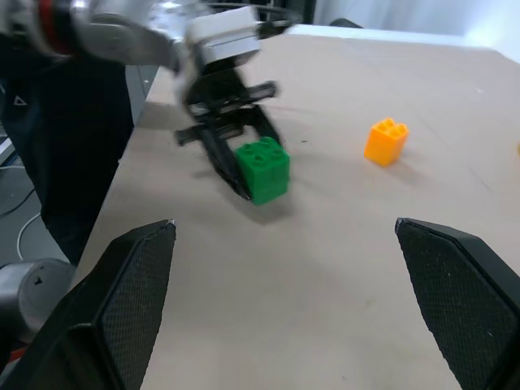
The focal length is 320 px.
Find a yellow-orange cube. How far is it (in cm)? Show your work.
Position in the image: (388, 136)
Opposite edges: (376, 162), (394, 122)
Size in the image = √((394 − 376)² + (162 − 122)²) = 44 px
True size ≈ 4.7 cm
Depth = focal length × true size / size in the image = 320 × 4.7 / 44 = 34.2 cm
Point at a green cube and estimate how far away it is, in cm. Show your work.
Position in the image: (262, 160)
Opposite edges: (256, 142), (278, 197)
Size in the image = √((278 − 256)² + (197 − 142)²) = 59 px
True size ≈ 5.2 cm
Depth = focal length × true size / size in the image = 320 × 5.2 / 59 = 28.2 cm
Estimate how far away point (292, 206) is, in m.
0.29
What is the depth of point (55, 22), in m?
0.27
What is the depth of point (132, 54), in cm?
28.1
